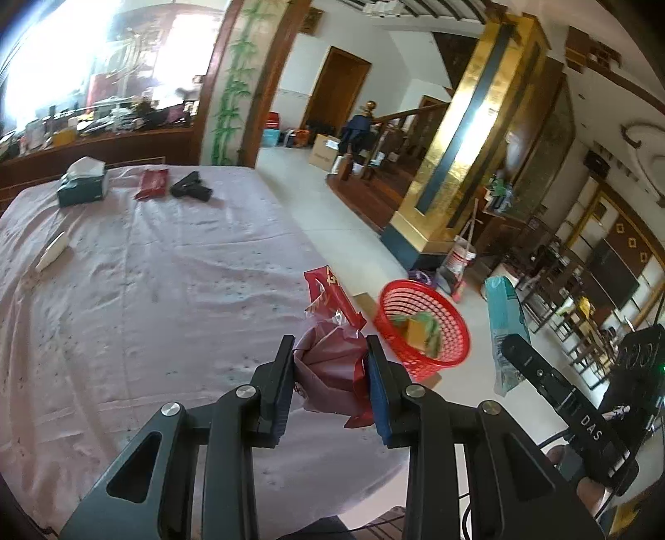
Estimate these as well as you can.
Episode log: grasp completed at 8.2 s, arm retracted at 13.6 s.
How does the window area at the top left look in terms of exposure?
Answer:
It is overexposed, with bright light washing out the view.
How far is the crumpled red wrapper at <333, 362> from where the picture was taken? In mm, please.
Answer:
108 mm.
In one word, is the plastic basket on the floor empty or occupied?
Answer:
Occupied
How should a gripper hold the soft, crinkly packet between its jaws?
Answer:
Gently, without tearing it
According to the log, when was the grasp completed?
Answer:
The grasp was completed at 8.2 s.
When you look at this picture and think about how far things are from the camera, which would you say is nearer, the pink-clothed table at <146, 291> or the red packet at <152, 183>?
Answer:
The pink-clothed table.
